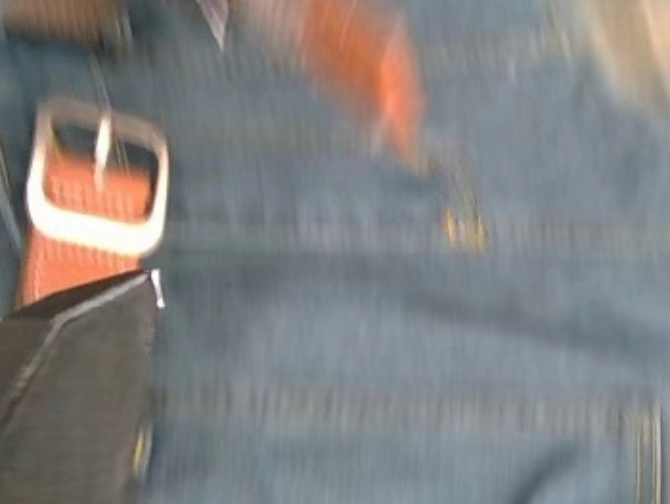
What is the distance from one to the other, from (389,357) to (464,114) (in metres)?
0.100

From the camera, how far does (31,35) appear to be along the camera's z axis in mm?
235

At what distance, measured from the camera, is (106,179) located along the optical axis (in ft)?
0.762

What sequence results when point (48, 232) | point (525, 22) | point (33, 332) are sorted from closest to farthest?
point (33, 332)
point (48, 232)
point (525, 22)

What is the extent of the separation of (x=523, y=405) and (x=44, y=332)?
0.198 m

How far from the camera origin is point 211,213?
241 millimetres

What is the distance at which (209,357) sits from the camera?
228 mm

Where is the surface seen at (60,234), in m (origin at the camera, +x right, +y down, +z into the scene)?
(-0.078, -0.005, 0.221)

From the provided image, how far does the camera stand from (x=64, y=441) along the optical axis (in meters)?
0.077

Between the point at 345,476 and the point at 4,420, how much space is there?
17.1 centimetres

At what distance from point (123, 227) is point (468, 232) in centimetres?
11.5

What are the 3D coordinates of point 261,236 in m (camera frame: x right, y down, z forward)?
(-0.023, -0.005, 0.243)

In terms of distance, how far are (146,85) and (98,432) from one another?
0.179 m

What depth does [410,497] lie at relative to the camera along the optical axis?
23.0 centimetres

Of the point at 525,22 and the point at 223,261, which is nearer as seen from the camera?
the point at 223,261

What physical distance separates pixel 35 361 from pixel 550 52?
0.273 m

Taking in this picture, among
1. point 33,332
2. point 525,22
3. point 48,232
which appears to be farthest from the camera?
point 525,22

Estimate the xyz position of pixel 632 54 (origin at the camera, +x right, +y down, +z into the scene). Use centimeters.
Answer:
(13.0, -8.6, 31.6)

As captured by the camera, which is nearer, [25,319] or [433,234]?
[25,319]

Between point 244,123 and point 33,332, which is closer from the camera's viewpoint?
point 33,332

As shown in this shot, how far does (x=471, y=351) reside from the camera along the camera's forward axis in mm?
249

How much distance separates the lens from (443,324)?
0.820ft

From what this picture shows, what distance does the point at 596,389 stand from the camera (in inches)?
10.05
